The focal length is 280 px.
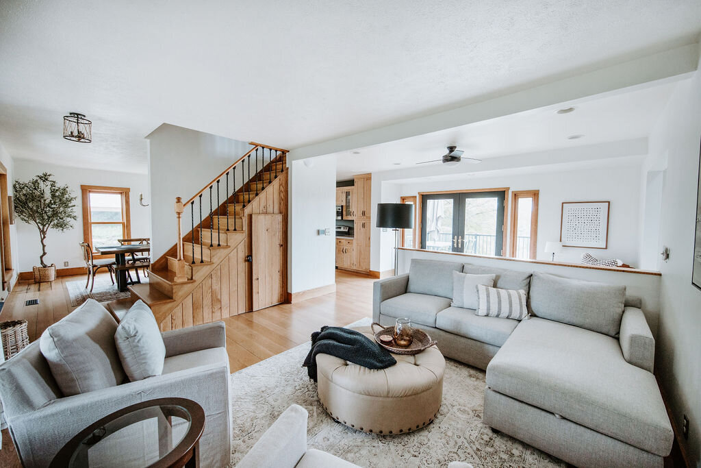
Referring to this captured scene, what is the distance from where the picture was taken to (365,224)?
711 cm

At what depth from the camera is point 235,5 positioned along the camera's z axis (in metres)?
1.45

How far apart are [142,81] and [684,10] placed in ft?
11.5

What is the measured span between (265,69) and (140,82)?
1114mm

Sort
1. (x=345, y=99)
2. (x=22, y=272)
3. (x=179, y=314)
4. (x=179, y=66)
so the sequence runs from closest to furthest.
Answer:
(x=179, y=66) < (x=345, y=99) < (x=179, y=314) < (x=22, y=272)

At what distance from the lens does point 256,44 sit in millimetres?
1786

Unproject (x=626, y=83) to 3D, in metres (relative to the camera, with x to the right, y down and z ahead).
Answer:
(1.89, -1.03, 1.94)

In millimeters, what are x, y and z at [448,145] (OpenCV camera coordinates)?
(1465, -1326, 4242)

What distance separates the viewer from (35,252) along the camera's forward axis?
6230 millimetres

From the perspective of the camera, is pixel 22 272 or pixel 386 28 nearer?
pixel 386 28

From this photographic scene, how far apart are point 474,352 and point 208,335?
7.47 ft

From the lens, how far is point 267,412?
204cm

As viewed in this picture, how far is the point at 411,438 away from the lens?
1.82 m

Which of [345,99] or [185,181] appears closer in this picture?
[345,99]

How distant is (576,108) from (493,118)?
937 mm

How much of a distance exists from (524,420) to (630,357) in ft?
2.74

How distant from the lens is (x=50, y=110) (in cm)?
297

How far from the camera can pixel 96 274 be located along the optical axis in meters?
6.91

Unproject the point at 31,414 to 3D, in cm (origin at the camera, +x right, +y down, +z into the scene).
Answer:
(-127, 72, 113)

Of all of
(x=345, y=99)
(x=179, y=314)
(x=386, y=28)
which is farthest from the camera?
(x=179, y=314)

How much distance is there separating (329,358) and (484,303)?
164 centimetres

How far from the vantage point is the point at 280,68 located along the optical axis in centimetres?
207

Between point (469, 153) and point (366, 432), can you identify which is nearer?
point (366, 432)
